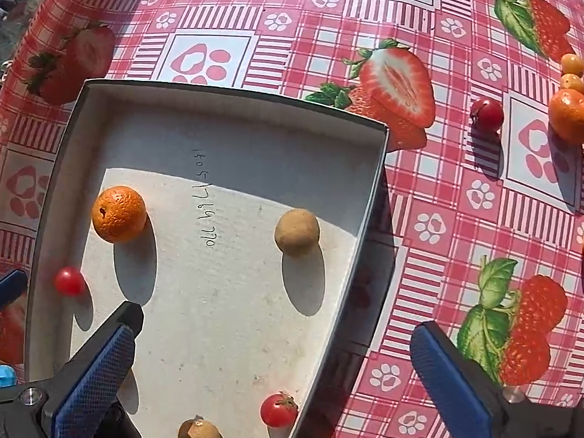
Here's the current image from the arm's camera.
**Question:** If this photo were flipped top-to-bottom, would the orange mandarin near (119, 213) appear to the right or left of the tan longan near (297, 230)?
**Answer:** Left.

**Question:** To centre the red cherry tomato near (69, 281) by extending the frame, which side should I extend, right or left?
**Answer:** Left.

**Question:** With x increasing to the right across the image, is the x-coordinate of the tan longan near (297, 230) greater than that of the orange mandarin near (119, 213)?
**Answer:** Yes.

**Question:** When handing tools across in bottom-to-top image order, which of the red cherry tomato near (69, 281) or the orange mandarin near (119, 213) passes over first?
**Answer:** The red cherry tomato.

